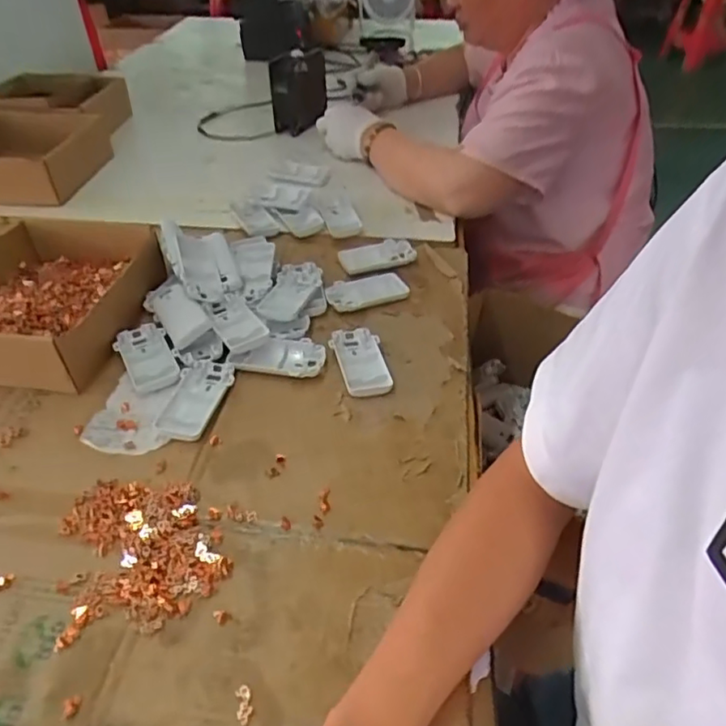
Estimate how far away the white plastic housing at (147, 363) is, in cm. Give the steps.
Endpoints: (134, 328), (160, 390)
Actual span ≈ 6.9 cm
Apparent span = sqrt((160 - 134)^2 + (390 - 328)^2) = 67 px
Focal length ≈ 610 px
Distance = focal length * actual span / apparent span = 610 * 6.9 / 67 = 62.8 cm
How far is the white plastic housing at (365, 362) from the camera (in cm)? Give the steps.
Endpoints: (350, 330), (373, 396)
Actual span ≈ 7.1 cm
Apparent span = sqrt((373 - 350)^2 + (396 - 330)^2) = 70 px
Distance = focal length * actual span / apparent span = 610 * 7.1 / 70 = 61.9 cm
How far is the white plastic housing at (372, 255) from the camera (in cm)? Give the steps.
Endpoints: (341, 265), (413, 247)
Actual span ≈ 9.3 cm
Apparent span = sqrt((413 - 341)^2 + (265 - 247)^2) = 74 px
Distance = focal length * actual span / apparent span = 610 * 9.3 / 74 = 76.7 cm
